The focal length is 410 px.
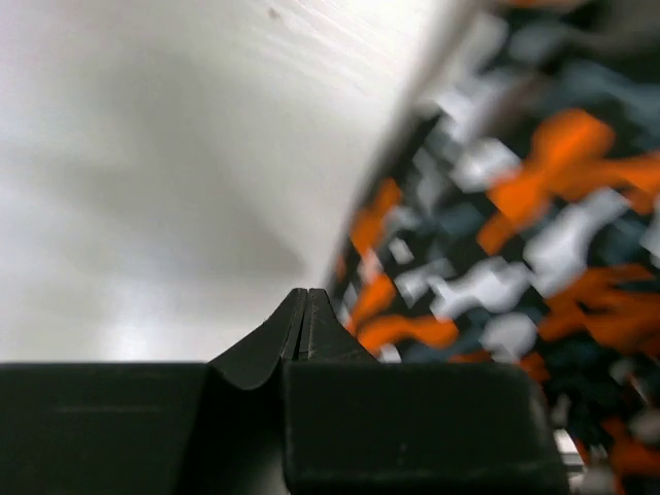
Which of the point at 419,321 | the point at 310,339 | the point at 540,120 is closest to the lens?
the point at 310,339

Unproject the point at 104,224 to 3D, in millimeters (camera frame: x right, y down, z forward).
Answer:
(-70, -9, 134)

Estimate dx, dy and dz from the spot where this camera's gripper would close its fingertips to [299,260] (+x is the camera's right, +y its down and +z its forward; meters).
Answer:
(-0.002, -0.014, 0.011)

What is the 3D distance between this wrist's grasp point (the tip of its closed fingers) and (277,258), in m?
0.02

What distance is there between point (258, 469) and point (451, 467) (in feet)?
0.13

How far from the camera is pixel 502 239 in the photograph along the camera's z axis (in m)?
0.18

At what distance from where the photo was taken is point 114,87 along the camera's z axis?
0.336 feet

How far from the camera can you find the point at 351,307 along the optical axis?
0.670 ft

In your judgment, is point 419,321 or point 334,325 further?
point 419,321

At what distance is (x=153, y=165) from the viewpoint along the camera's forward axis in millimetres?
120

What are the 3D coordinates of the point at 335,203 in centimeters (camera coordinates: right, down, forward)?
(0.6, -1.7, 14.2)

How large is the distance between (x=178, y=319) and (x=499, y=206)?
0.14 m

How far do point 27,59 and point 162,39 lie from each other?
1.26 inches

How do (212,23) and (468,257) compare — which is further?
(468,257)

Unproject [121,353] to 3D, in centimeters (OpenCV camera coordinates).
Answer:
(-9.2, 4.7, 19.1)

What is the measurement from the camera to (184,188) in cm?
12.8

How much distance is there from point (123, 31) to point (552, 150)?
142 mm

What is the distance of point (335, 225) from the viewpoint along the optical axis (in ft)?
0.49

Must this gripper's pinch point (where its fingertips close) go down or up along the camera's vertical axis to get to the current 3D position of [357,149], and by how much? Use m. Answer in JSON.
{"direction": "up", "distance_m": 0.049}

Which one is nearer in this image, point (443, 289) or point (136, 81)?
point (136, 81)

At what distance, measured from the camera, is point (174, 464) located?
3.2 centimetres

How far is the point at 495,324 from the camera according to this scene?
239 millimetres

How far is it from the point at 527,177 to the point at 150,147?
13.5 cm

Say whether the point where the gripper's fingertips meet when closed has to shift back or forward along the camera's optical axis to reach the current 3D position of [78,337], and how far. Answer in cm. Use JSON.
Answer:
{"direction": "forward", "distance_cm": 2.7}

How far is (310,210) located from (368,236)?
0.118 ft

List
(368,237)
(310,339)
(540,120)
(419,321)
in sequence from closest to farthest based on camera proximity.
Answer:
(310,339) → (540,120) → (368,237) → (419,321)

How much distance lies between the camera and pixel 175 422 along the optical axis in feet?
0.11
